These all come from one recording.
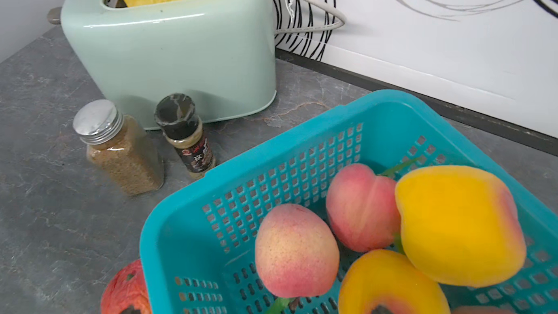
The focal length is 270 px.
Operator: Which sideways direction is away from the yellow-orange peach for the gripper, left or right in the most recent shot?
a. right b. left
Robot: b
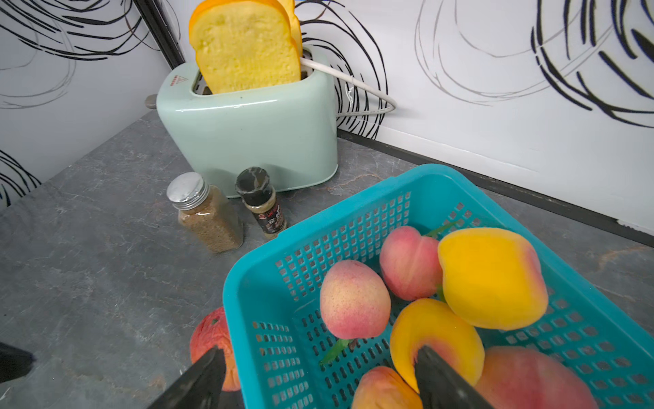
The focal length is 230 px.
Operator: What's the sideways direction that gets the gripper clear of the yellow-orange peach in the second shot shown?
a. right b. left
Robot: b
